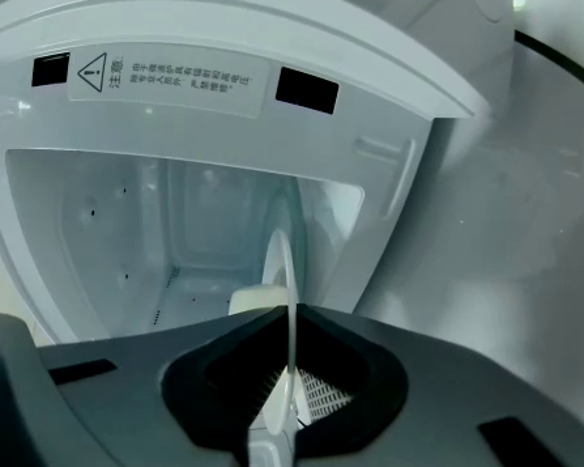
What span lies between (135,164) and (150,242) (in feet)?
0.464

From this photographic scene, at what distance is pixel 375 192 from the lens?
3.62 inches

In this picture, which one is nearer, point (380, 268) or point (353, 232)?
point (353, 232)

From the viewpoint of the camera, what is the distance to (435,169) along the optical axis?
97mm

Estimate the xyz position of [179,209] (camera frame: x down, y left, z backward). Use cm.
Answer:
(-3.8, 19.7, -31.8)

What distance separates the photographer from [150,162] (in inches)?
9.51

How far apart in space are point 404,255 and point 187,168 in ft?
1.042

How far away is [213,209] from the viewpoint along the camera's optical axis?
33.4cm

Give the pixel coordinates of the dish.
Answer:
(280,270)

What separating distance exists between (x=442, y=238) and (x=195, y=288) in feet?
1.296

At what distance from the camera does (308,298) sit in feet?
0.483

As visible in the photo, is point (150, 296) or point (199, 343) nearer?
point (199, 343)

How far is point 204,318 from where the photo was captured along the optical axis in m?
0.318

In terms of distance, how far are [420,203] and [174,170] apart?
331mm

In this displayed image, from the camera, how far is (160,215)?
0.298m

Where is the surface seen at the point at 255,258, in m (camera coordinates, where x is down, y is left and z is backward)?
(0.051, 0.074, -0.398)

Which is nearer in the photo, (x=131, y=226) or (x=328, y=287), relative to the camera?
(x=328, y=287)

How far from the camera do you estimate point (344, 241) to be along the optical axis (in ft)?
0.354
